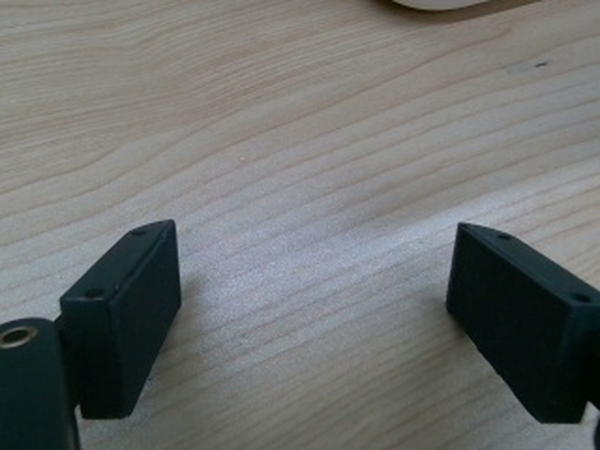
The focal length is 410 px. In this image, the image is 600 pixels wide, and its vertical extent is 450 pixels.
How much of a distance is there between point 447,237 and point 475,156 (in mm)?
33

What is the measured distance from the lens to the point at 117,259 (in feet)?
0.232

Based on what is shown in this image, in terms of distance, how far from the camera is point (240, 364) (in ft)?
0.326

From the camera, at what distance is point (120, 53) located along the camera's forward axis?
0.149 metres

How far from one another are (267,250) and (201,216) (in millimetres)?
22

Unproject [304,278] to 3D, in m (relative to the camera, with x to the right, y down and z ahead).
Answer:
(0.001, 0.015, 0.111)

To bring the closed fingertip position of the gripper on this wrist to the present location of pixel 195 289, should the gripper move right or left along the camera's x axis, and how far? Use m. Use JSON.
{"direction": "left", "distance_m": 0.031}

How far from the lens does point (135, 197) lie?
0.120 m

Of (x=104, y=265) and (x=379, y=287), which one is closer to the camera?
(x=104, y=265)

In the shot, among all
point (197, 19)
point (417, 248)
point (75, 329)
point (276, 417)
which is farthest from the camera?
point (197, 19)

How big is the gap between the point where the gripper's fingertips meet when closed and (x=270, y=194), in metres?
0.023

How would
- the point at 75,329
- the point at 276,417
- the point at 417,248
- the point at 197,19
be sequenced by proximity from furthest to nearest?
the point at 197,19 > the point at 417,248 > the point at 276,417 > the point at 75,329

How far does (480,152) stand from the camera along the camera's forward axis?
13.5cm

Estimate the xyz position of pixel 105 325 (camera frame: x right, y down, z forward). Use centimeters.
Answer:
(-2.9, 1.5, 5.9)

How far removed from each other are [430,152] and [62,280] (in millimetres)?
117

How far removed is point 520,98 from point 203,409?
0.144 m

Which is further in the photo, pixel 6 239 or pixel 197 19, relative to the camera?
pixel 197 19

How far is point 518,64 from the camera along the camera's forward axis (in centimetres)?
15.7

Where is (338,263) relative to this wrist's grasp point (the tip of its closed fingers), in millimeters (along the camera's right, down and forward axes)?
(8, 3, 0)

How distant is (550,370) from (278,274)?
0.214ft

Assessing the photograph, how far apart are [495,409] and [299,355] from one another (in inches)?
1.88

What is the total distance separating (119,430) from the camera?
0.091m

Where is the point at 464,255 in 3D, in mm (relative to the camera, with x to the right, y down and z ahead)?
(34, 6, 86)

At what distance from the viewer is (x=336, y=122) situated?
0.138m

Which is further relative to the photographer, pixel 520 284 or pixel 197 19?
pixel 197 19

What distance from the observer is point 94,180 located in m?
0.122

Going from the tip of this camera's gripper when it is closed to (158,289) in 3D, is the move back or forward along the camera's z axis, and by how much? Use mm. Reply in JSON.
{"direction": "back", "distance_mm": 37}
